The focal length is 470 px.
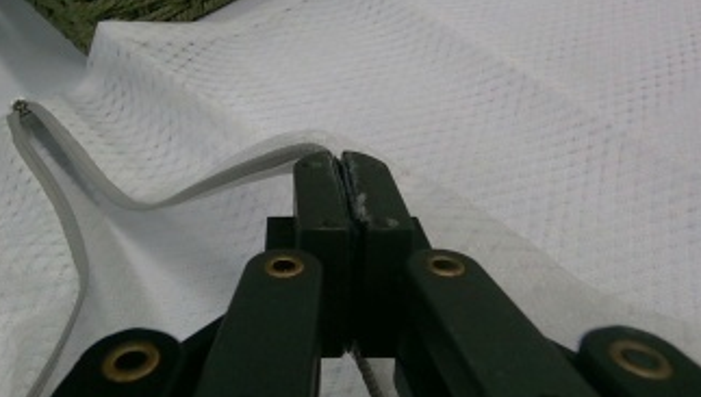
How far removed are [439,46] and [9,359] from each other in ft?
0.76

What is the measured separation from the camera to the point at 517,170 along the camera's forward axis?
0.671 feet

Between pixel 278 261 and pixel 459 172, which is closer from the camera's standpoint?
pixel 278 261

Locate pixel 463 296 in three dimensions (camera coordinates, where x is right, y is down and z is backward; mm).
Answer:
(16, 14, -69)

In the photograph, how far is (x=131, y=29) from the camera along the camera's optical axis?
0.711 ft

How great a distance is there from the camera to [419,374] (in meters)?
0.07

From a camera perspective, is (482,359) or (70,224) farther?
(70,224)

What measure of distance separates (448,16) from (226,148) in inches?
5.88

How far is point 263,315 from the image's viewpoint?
6.3 centimetres

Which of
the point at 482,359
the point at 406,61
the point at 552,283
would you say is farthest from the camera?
the point at 406,61

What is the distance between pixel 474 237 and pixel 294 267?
0.394 ft

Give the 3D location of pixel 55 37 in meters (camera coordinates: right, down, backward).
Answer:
(-0.167, -0.091, -0.248)

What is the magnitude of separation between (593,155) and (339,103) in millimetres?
113

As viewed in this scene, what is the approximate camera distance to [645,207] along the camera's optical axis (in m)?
0.20

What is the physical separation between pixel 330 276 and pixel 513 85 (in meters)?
0.19

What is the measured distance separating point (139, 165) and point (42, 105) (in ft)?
0.21

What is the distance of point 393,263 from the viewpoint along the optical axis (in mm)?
81

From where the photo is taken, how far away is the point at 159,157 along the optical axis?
0.20 meters

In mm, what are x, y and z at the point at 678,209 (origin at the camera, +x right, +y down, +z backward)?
(127, 4, -195)

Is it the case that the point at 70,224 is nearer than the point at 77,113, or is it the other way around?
the point at 70,224

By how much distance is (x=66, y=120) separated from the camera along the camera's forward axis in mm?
211

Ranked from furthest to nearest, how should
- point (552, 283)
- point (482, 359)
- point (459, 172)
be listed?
point (459, 172) → point (552, 283) → point (482, 359)

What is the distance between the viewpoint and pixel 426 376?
0.07 meters
